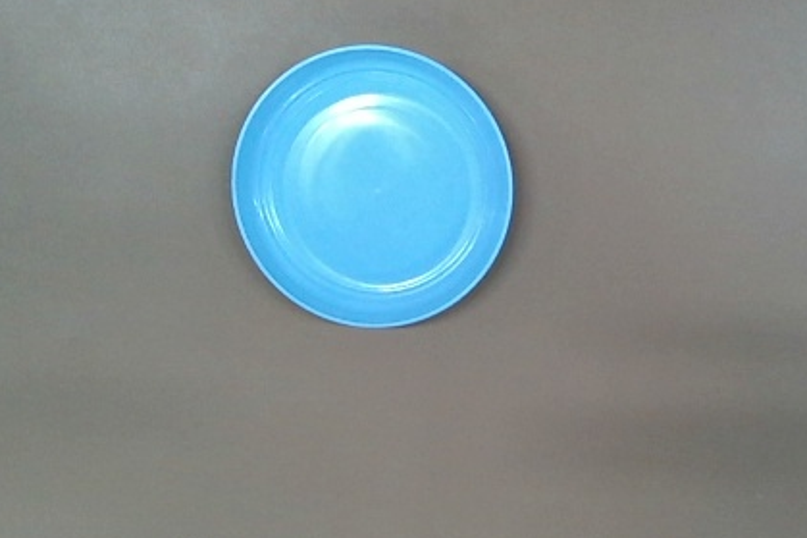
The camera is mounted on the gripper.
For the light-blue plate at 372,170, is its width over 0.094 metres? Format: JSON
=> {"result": true}
